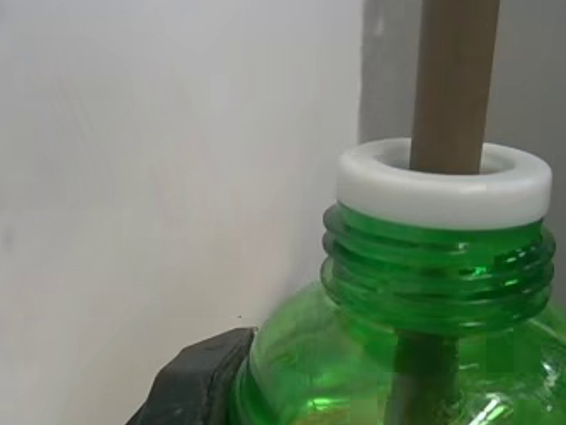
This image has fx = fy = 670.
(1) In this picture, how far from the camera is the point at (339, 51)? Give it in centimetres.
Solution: 52.8 cm
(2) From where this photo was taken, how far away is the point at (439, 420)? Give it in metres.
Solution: 0.064 m
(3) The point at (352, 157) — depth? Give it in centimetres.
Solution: 6.8 cm
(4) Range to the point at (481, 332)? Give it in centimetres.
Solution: 6.5 cm
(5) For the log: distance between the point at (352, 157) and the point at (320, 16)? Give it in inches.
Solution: 16.7 in
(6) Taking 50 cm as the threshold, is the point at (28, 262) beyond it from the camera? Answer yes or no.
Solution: no
